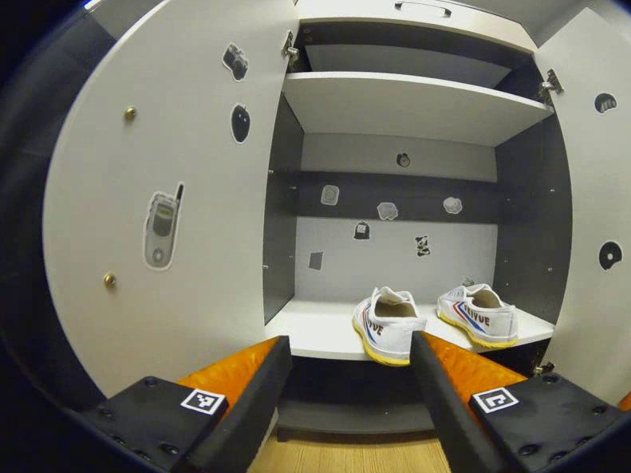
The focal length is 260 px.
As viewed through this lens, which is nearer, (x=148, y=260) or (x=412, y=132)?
(x=148, y=260)

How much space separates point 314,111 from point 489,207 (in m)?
0.492

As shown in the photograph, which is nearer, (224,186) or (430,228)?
(224,186)

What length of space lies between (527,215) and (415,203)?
0.875 ft

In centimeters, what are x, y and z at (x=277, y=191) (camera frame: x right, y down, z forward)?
(-6.7, -8.8, 43.1)

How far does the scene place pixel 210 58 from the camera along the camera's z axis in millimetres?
145

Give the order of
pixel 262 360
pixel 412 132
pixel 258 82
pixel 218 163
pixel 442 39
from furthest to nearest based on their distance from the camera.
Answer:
pixel 412 132
pixel 442 39
pixel 258 82
pixel 218 163
pixel 262 360

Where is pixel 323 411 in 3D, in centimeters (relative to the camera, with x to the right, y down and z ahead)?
(0.0, 37.5, 37.6)

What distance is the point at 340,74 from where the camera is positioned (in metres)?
0.316

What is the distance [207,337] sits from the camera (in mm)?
189

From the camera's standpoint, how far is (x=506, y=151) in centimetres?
44.7

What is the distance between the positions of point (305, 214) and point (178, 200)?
1.500 feet

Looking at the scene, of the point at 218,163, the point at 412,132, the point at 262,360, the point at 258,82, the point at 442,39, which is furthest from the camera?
the point at 412,132

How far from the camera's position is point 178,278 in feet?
0.523

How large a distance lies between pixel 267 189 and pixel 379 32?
0.414 m

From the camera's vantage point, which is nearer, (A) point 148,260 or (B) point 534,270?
(A) point 148,260

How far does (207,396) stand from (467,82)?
74.2 cm

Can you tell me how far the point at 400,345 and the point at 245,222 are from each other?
23.6 centimetres

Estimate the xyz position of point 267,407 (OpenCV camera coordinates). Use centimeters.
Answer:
(-2.7, 9.5, 9.8)

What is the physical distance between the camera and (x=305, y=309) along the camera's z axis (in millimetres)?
517

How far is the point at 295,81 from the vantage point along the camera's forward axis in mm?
338

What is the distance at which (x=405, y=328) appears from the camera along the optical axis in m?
0.264

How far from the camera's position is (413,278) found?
58.1 cm
